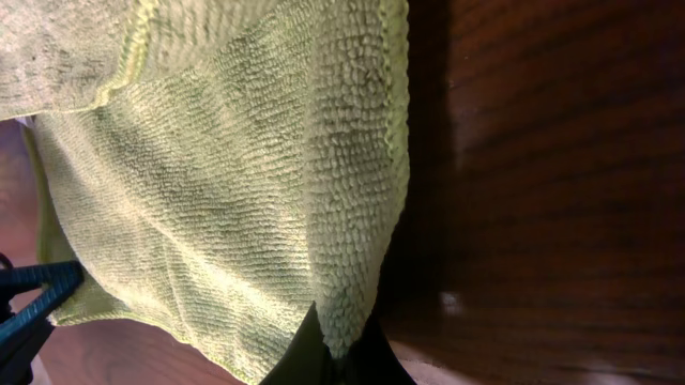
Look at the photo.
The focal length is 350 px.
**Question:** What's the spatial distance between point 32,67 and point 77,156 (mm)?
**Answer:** Roughly 46 millimeters.

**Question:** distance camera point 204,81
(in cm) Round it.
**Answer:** 11 centimeters from the camera.

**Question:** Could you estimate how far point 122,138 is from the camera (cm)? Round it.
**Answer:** Somewhere near 14 centimeters.

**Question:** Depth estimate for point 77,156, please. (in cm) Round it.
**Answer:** Close to 18 centimeters.

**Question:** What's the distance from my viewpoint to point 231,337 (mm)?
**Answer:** About 131 millimeters from the camera.

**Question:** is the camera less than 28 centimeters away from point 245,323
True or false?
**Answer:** true

